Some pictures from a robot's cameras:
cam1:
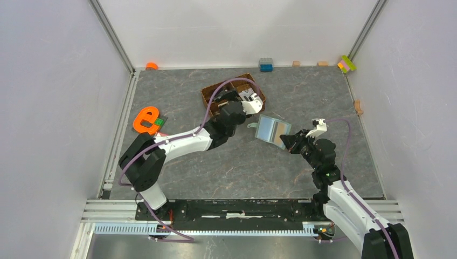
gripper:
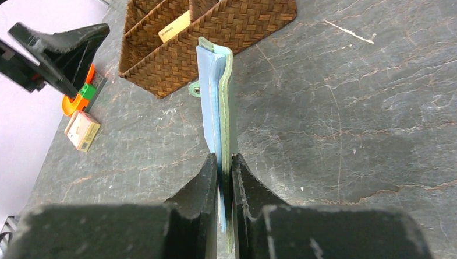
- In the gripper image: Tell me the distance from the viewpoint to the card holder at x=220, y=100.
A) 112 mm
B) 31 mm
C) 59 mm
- A
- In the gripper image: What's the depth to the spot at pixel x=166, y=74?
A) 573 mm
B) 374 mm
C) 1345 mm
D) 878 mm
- B
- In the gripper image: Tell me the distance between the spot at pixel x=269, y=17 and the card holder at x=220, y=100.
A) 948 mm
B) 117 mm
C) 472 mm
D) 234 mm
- D
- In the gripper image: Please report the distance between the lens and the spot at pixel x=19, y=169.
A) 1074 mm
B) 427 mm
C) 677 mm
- C
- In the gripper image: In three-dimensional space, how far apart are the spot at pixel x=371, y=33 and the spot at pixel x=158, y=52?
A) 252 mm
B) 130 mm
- A
